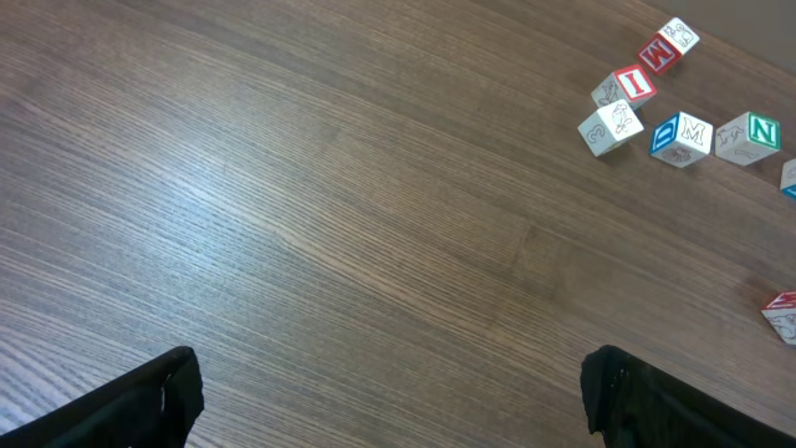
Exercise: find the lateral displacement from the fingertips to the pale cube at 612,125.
0.166 meters to the right
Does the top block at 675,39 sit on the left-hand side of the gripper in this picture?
no
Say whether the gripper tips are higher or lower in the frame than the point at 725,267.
lower
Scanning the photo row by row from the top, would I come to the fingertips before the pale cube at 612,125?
no
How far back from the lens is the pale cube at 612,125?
around 0.313 meters
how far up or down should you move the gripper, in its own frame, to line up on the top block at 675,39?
0.065 meters up
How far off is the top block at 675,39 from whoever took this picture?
around 0.349 meters
